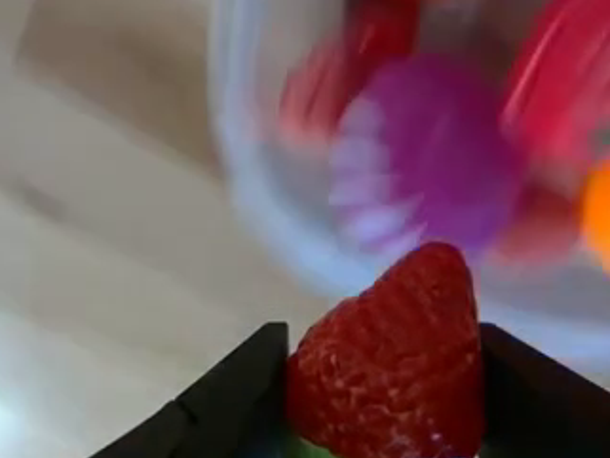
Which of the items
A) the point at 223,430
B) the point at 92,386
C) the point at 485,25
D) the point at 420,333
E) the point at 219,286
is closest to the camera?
the point at 223,430

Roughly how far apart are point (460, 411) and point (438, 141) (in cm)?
8.0

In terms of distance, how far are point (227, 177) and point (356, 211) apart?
0.06 m

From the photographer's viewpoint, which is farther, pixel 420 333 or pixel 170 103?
pixel 170 103

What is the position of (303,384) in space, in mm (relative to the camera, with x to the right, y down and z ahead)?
(0, 22, 88)

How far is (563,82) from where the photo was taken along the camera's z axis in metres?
0.13

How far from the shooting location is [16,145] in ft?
0.67

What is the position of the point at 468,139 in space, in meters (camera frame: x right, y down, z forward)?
(0.040, -0.022, 0.150)

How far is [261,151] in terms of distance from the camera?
198 millimetres

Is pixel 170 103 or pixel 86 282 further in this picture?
pixel 86 282

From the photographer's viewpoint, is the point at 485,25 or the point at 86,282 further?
the point at 86,282

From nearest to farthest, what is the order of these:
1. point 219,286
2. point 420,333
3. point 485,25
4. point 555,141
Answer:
1. point 420,333
2. point 555,141
3. point 485,25
4. point 219,286

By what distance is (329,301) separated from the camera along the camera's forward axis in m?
0.22

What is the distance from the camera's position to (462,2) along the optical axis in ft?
0.57

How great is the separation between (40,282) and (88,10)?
0.319 feet

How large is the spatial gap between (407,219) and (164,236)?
0.10 meters

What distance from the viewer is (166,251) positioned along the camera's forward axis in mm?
215

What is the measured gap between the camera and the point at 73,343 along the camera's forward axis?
9.20 inches

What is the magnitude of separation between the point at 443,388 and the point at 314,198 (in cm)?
12.4

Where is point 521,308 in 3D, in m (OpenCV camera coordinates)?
(0.077, 0.028, 0.214)

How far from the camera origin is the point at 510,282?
0.21 metres

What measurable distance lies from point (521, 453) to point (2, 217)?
0.19 metres

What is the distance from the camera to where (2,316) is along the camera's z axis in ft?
0.76
